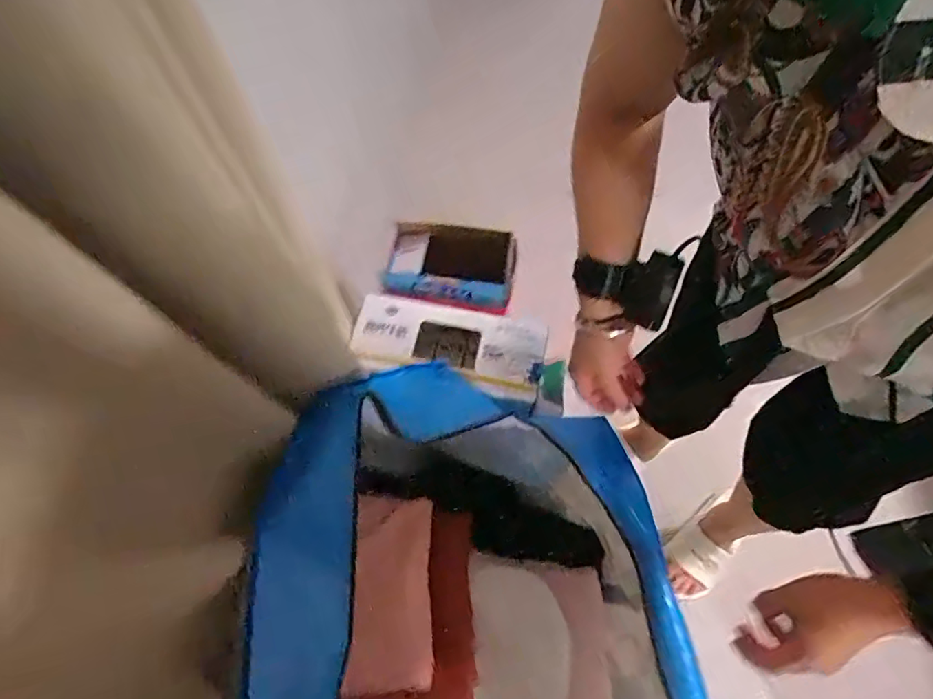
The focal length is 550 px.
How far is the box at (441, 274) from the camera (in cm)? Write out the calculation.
Edge pixels: (389, 257), (514, 275)
Physical span: about 20.8 cm
Span in pixels = sqrt((514 - 389)^2 + (275 - 257)^2) = 126 px
Distance from the camera = focal length * physical span / span in pixels = 550 * 20.8 / 126 = 90.8 cm
